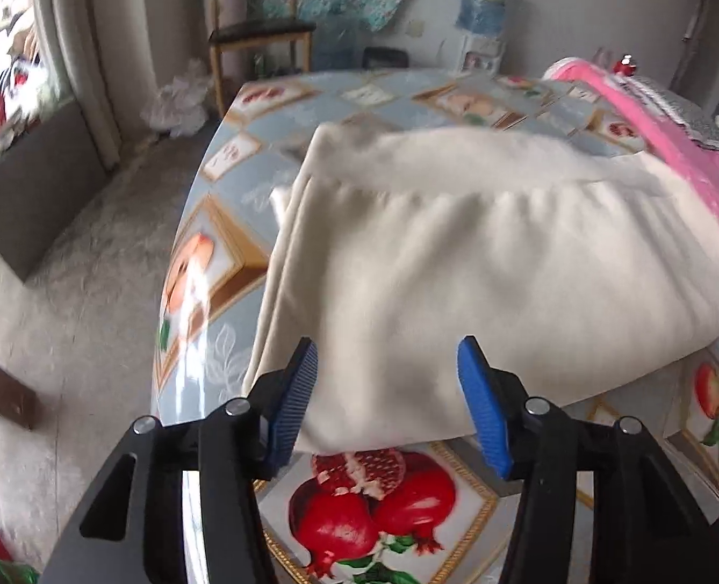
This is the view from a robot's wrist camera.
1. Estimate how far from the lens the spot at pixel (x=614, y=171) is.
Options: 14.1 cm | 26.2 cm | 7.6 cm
26.2 cm
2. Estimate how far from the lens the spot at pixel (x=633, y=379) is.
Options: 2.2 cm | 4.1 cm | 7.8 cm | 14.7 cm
14.7 cm
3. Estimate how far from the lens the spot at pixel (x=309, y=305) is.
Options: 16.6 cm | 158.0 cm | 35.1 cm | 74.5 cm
16.6 cm
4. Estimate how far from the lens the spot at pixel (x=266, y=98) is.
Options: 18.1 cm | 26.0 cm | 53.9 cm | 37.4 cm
37.4 cm
